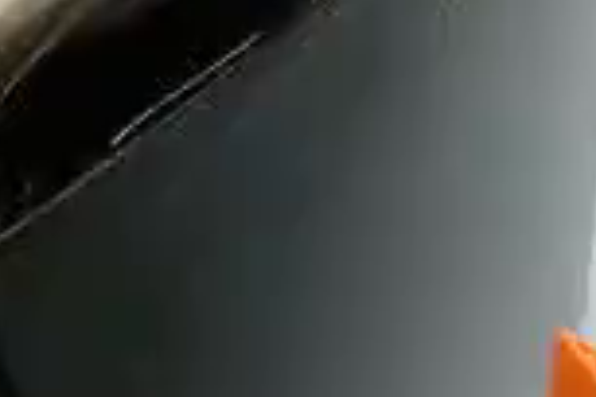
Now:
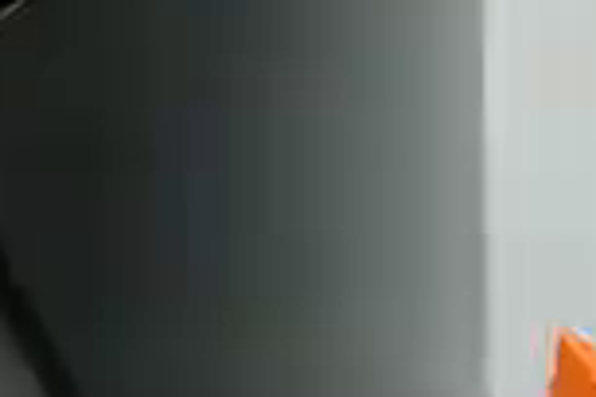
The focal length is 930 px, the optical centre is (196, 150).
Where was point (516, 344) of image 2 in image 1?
out of view
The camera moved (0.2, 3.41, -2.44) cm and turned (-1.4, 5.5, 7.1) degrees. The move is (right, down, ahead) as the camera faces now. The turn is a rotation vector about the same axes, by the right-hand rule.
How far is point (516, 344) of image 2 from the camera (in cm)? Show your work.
In image 1: out of view, so can't triangulate
Depth by eye ≈ 99.0 cm
